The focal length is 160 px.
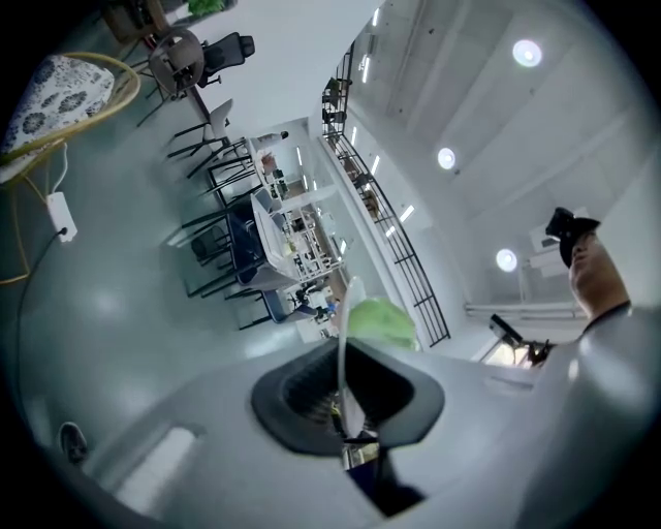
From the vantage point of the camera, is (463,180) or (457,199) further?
(457,199)

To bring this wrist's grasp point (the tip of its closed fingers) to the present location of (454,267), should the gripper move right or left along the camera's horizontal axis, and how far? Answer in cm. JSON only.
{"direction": "right", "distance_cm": 380.1}

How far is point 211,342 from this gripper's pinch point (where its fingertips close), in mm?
1499

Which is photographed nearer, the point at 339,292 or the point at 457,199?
the point at 457,199

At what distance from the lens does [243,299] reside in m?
1.794

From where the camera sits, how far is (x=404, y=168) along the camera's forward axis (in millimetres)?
4990

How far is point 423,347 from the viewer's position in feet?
11.854

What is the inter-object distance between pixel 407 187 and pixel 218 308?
6.269 m

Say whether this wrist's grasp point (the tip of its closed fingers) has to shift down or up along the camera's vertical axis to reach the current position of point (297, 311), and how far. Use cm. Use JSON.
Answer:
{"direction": "down", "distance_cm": 41.7}

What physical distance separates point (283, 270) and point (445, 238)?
17.081 ft

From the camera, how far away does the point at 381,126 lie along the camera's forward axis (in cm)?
531.1

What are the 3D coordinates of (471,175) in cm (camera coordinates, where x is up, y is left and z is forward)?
(270.1, -406.5, 345.9)

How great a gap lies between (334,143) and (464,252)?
20.821ft

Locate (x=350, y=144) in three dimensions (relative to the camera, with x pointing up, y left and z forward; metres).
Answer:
(4.735, -0.531, 5.246)

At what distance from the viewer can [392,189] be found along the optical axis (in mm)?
6018

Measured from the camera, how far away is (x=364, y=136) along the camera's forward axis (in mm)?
6017

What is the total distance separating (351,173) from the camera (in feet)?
16.580

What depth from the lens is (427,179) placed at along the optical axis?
4.729m

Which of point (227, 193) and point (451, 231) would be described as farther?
point (451, 231)

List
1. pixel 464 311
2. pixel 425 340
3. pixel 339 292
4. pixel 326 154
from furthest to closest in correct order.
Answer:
pixel 339 292 > pixel 326 154 > pixel 464 311 > pixel 425 340

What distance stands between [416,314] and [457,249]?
8.661ft

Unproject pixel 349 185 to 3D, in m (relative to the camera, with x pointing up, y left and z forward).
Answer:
(2.382, -0.377, 4.410)

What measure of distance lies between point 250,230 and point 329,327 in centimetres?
605.7

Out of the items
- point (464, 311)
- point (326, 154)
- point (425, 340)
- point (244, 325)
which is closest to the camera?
point (244, 325)

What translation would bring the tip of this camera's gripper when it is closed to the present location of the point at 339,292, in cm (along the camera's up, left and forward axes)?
(-130.7, -9.6, 715.0)

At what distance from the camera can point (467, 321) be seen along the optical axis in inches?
160.37

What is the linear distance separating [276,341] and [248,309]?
33.07 inches
